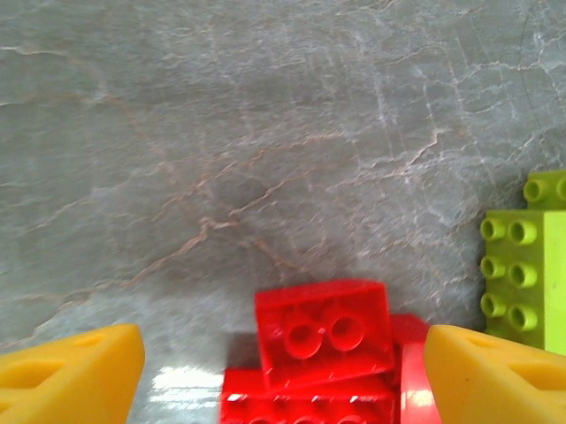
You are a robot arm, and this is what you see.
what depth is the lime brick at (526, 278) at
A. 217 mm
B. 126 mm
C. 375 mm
B

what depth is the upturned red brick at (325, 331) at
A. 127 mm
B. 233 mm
A

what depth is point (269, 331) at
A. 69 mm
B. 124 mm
B

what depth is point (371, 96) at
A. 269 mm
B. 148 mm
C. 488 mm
B

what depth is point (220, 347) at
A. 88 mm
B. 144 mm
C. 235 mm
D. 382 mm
B

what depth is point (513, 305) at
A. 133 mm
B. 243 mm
A

